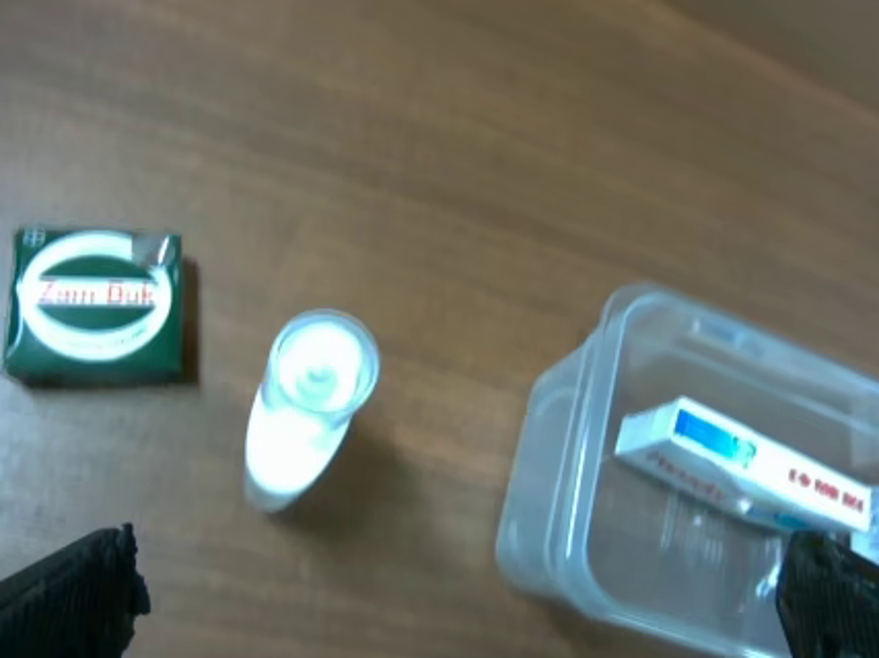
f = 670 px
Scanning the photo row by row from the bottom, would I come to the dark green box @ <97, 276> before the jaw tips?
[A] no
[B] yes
[A] no
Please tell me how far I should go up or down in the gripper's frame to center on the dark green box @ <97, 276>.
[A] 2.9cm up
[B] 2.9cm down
[B] 2.9cm down
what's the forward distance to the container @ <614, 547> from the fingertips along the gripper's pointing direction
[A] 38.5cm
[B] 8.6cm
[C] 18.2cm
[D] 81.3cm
[C] 18.2cm
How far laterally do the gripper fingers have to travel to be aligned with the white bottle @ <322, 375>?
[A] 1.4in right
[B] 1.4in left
[B] 1.4in left
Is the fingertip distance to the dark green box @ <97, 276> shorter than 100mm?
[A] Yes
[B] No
[B] No
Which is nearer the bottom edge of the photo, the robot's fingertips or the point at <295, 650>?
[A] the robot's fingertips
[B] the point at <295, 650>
[B] the point at <295, 650>
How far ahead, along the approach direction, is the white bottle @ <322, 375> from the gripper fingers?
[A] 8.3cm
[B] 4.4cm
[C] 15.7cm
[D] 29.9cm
[A] 8.3cm
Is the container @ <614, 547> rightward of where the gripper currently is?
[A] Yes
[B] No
[A] Yes
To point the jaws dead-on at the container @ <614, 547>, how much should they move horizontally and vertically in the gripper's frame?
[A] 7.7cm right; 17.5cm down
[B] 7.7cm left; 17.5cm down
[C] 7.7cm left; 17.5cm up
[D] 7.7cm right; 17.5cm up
[A] 7.7cm right; 17.5cm down
